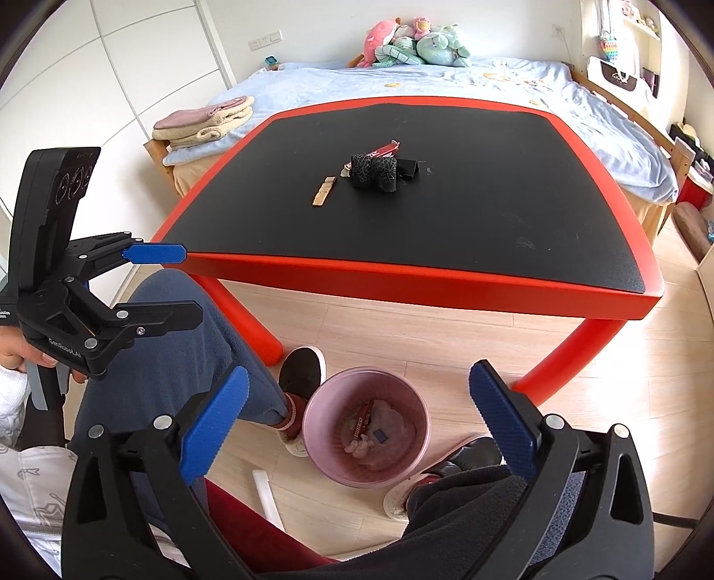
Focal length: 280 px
<question>How far do you reckon the spot at 282,461 is from the spot at 331,73 (cm)?</question>
<answer>Approx. 163.4 centimeters.</answer>
<question>How far do you reckon the spot at 514,403 is from the spot at 136,227 (cm)?</question>
<answer>Approx. 172.1 centimeters.</answer>
<question>How far do you reckon the spot at 393,119 is from the spot at 282,457 (cm)?</question>
<answer>Approx. 78.3 centimeters.</answer>
<question>From the camera, how far is the spot at 136,227 (cm)?</question>
<answer>Approx. 114.9 centimeters.</answer>
<question>Is the spot at 282,461 in excess of 90 centimeters from the lens?</question>
<answer>Nope.</answer>
<question>What's farther from the viewpoint: the spot at 331,73 or the spot at 515,200?</question>
<answer>The spot at 331,73.</answer>
<question>How far is the spot at 514,403 from where the picture was taken (cm)?</question>
<answer>Approx. 7.6 centimeters.</answer>
<question>Tell me if the spot at 282,457 is nearer to the camera than 120 centimeters.</question>
<answer>Yep.</answer>
